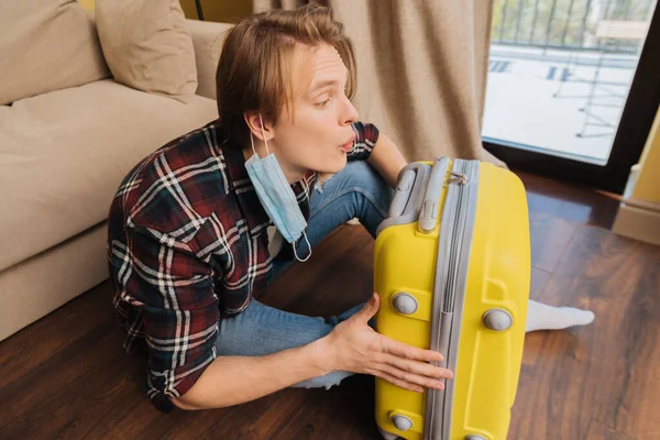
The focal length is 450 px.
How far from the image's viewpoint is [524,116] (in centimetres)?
204

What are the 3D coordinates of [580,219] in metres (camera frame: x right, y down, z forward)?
(0.83, 0.00, 1.49)

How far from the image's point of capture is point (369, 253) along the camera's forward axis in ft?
4.62

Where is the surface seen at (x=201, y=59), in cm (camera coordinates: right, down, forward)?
(-44, -55, 156)

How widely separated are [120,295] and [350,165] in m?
0.56

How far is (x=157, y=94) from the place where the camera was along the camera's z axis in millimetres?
1488

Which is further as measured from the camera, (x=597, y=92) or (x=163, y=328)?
(x=597, y=92)

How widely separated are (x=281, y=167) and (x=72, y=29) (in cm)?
121

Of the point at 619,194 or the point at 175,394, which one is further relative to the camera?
the point at 619,194

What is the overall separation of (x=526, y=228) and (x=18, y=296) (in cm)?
117

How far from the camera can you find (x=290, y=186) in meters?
0.83

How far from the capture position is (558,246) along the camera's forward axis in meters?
1.38

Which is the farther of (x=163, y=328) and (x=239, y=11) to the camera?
(x=239, y=11)

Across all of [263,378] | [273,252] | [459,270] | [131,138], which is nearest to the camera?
[459,270]

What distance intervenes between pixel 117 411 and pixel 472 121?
1.31 meters

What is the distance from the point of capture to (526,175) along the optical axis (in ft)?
5.77

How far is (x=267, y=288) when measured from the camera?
1.29 meters

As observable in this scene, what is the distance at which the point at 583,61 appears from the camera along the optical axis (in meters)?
1.96

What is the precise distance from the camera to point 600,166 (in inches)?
63.2

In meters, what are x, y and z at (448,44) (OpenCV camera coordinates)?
(0.36, -0.54, 1.39)

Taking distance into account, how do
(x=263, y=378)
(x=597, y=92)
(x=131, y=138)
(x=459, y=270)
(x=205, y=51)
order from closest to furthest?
(x=459, y=270)
(x=263, y=378)
(x=131, y=138)
(x=205, y=51)
(x=597, y=92)

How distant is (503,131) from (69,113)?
5.37 feet

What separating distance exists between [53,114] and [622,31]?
6.06ft
